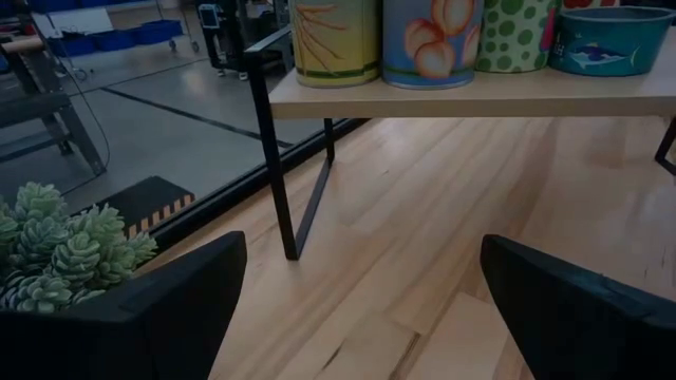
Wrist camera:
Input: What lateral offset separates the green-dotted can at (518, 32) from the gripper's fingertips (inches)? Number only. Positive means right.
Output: 4.3
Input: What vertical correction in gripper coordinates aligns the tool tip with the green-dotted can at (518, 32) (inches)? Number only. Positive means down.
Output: -3.1
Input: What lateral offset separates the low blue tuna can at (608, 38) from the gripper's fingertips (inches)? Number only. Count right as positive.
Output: 6.3
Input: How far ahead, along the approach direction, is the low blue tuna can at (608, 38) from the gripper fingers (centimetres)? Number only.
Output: 13.8
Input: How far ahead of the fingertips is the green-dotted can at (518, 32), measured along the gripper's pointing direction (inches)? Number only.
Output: 6.2
